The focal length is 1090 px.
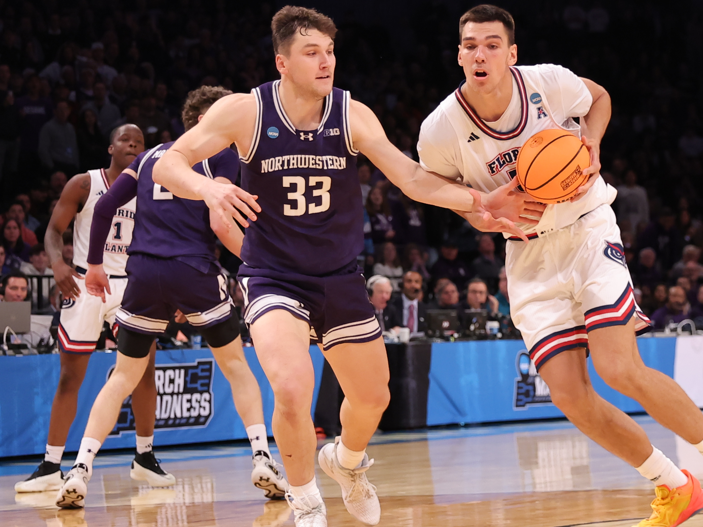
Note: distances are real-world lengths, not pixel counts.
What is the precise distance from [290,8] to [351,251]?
114 centimetres

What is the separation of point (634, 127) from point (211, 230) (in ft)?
50.7

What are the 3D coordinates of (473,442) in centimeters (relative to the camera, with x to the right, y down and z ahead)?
(108, 158, 963)

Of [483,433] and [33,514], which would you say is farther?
[483,433]

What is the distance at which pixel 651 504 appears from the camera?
531 cm

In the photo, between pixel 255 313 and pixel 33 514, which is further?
pixel 33 514

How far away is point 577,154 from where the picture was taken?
4.75 meters

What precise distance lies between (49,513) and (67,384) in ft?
3.63

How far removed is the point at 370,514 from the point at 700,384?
818cm

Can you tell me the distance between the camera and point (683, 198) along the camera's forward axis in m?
18.6

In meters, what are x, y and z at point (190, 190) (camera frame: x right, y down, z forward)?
(-0.65, -0.30, 4.49)

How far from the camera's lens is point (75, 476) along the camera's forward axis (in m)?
6.15

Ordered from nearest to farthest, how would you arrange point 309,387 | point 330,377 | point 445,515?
point 309,387
point 445,515
point 330,377

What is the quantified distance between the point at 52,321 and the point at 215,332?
3976mm

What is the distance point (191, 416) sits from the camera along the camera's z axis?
967 cm

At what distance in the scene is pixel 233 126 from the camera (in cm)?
485

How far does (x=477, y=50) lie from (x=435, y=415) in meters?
6.63

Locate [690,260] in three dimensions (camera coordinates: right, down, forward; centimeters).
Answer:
(490, -5, 1562)

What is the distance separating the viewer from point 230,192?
430cm

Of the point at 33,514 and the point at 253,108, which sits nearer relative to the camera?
the point at 253,108

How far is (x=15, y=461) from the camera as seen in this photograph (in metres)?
8.98

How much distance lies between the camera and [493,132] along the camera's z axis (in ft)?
16.6

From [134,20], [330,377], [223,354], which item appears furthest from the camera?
[134,20]
